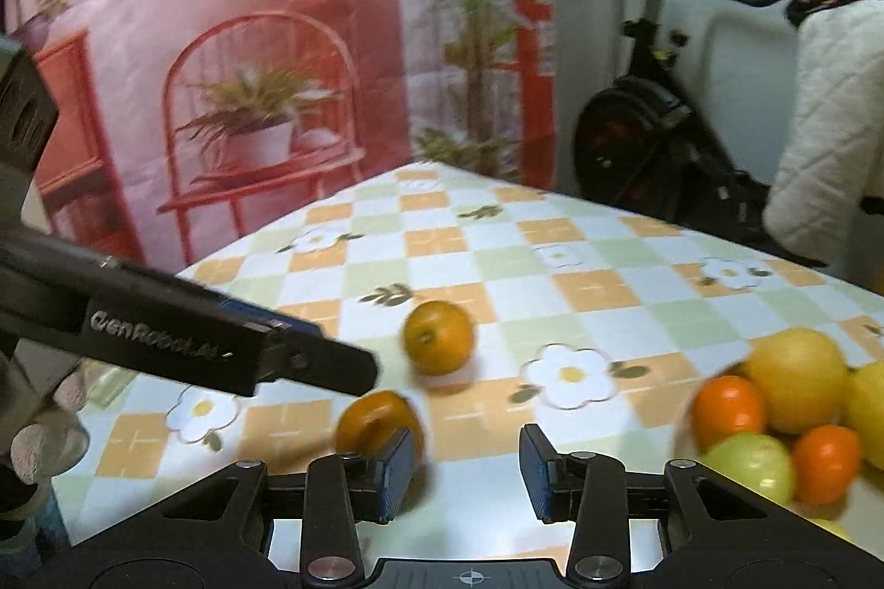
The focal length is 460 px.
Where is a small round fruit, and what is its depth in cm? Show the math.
Position in the image: (438, 330)
Endpoints: (433, 300), (443, 374)
Size in pixels = sqrt((443 - 433)^2 + (374 - 300)^2) = 75 px
Physical size: about 4.1 cm
Depth = focal length * physical size / size in pixels = 460 * 4.1 / 75 = 25.1 cm
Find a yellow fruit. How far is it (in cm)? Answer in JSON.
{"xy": [799, 371], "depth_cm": 17.6}
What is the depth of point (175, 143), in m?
0.711
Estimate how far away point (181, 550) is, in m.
0.053
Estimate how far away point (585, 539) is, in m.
0.066
